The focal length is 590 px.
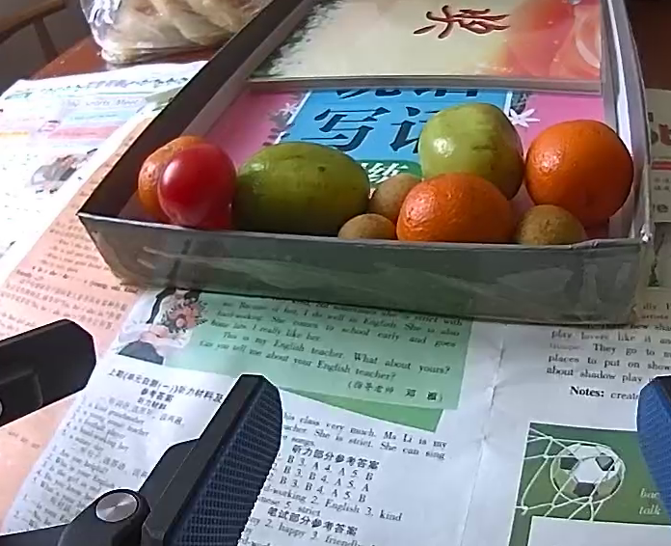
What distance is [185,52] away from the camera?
451 mm

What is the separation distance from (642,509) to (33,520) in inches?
8.02

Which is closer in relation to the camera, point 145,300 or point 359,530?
point 359,530

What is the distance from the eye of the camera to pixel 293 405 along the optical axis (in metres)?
0.199

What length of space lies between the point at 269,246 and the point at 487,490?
10.6 cm

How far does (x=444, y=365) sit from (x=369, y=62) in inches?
7.76

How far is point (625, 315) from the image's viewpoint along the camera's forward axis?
18.1 cm

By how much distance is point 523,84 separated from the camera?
0.922ft

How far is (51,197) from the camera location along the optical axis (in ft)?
1.122

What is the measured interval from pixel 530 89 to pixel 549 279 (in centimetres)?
14.7

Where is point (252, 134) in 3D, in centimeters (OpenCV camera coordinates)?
(-4.6, -7.2, 31.1)

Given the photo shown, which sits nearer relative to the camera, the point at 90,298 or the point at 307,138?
the point at 90,298

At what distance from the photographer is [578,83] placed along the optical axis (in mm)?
269

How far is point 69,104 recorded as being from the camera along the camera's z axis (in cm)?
43.8

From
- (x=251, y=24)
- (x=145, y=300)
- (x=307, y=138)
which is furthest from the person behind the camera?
(x=251, y=24)

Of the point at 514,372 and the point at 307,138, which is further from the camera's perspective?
the point at 307,138

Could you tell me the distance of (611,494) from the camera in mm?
148

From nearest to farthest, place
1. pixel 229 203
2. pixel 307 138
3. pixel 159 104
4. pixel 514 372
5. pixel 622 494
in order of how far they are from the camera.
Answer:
pixel 622 494, pixel 514 372, pixel 229 203, pixel 307 138, pixel 159 104

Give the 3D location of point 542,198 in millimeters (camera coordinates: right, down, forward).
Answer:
(71, -26, 196)

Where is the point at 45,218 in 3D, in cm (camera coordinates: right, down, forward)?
(-17.2, -2.8, 32.0)

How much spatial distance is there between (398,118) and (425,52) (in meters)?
0.058

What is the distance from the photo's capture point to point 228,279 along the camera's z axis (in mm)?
233

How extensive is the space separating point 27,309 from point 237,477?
21.9cm
